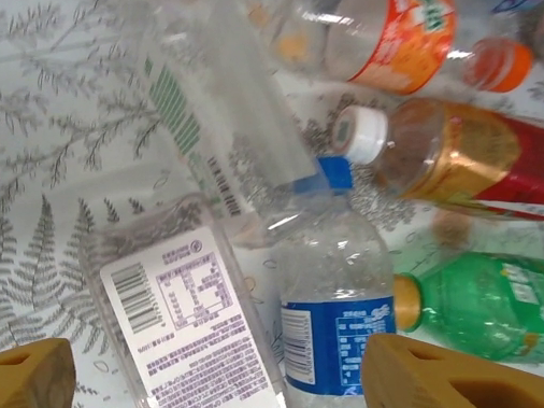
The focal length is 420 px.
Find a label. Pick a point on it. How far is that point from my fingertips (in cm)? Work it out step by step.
Where the fingertips would meet: at (217, 357), depth ≈ 9.3 cm
Label: at (172, 293), depth ≈ 18.4 cm
Forward = object depth - fingertip depth = 18.4 - 9.3 = 9.1 cm
Right of the fingertips ≈ -1.8 cm
Down from the fingertips ≈ 0.6 cm
Straight-line distance = √(forward² + right² + down²) = √(9.1² + (-1.8)² + 0.6²) = 9.3 cm
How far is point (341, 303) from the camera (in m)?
0.193
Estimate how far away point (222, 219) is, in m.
0.195
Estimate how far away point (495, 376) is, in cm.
7.1
